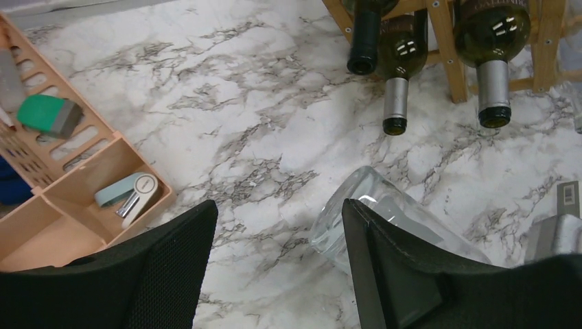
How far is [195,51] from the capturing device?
0.425 metres

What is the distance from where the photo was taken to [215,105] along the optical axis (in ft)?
1.341

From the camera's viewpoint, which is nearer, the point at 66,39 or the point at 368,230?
the point at 368,230

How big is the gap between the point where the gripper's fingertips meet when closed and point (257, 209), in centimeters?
23.8

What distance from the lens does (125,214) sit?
325 mm

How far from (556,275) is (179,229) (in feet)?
0.316

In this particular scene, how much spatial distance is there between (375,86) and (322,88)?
0.090 metres

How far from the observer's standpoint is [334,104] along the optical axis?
448 millimetres

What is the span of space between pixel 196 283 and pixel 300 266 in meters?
0.271

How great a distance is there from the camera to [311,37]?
0.474 metres

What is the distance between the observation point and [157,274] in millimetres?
82

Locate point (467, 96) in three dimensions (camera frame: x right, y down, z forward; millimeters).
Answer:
(280, -115, 476)

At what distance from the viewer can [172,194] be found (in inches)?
13.04

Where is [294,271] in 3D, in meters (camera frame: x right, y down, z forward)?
(0.001, 0.128, 0.369)

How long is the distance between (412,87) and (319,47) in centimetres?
16.6

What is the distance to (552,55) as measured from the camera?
0.371m

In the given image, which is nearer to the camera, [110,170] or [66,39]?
[110,170]

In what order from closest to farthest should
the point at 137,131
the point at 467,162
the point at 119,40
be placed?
the point at 137,131, the point at 119,40, the point at 467,162

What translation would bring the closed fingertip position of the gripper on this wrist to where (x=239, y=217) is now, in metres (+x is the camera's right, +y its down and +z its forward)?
(-0.060, 0.043, 0.225)

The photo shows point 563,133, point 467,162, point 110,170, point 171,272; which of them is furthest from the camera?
point 563,133

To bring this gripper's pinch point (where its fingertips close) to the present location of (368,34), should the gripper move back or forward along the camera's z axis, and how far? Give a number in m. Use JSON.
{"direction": "forward", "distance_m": 0.141}

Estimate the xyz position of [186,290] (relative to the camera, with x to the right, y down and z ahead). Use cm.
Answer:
(-3.8, 4.4, 10.5)

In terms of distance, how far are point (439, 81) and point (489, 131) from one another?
0.119 metres

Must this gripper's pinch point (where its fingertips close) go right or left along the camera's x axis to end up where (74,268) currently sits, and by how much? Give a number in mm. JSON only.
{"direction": "left", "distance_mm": 43}

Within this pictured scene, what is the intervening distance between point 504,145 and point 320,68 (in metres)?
0.337

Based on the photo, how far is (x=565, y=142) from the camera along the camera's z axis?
0.529 m

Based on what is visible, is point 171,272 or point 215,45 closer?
point 171,272
